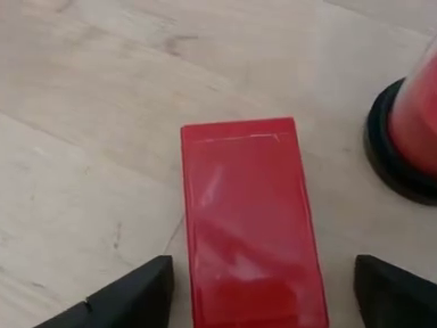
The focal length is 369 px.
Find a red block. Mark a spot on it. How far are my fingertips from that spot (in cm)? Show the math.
Where the fingertips would meet: at (264, 269), depth ≈ 10.9 cm
Red block: at (249, 228), depth ≈ 9.7 cm
Forward = object depth − fingertip depth = 9.7 − 10.9 = -1.2 cm
Right of the fingertips ≈ -0.5 cm
Down from the fingertips ≈ -1.3 cm
Distance = √(forward² + right² + down²) = √((-1.2)² + (-0.5)² + (-1.3)²) = 1.8 cm
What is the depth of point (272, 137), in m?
0.105
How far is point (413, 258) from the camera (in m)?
0.113
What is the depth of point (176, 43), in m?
0.141
